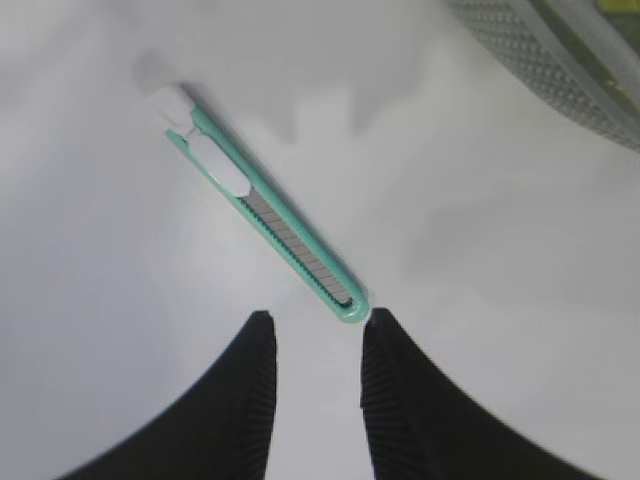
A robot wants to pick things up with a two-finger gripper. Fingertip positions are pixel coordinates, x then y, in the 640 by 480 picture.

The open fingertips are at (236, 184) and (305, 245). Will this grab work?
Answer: No

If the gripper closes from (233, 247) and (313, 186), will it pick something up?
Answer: Yes

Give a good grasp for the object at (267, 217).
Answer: [[235, 244], [308, 186]]

